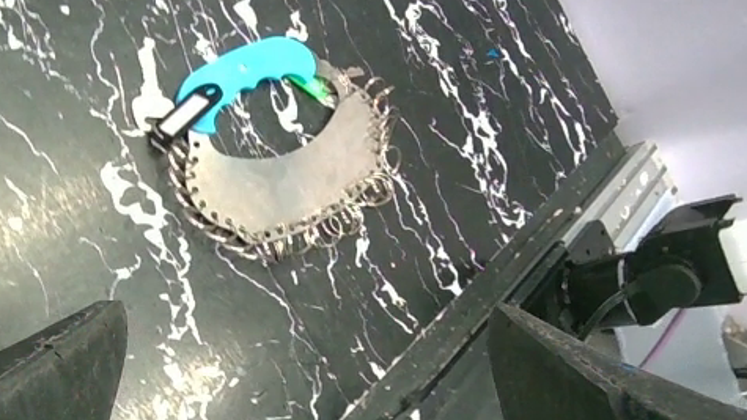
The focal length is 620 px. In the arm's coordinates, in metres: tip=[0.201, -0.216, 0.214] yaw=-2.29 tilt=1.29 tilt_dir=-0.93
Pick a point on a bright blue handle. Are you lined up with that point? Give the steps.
Bright blue handle: at (274, 57)
Spot straight below the gripper: (73, 388)
Gap right in the picture ≈ 0.094 m
Gap up in the picture ≈ 0.221 m
Picture right, in the arm's axes = (cos(yaw), sin(yaw)) = (cos(-2.29), sin(-2.29)) = (-0.659, -0.752)
Picture up, in the arm's axes = (-sin(yaw), cos(yaw)) = (0.752, -0.659)
Move = gap right · picture right + gap up · picture up = 0.094 · (-0.659, -0.752) + 0.221 · (0.752, -0.659) = (0.104, -0.216) m
Goal = tip + move = (0.201, -0.216) + (0.104, -0.216) = (0.305, -0.432) m
Distance to move = √(0.104² + (-0.216)²) = 0.240 m
Lined up (within 0.02 m)? 0.240 ≥ 0.02, so no
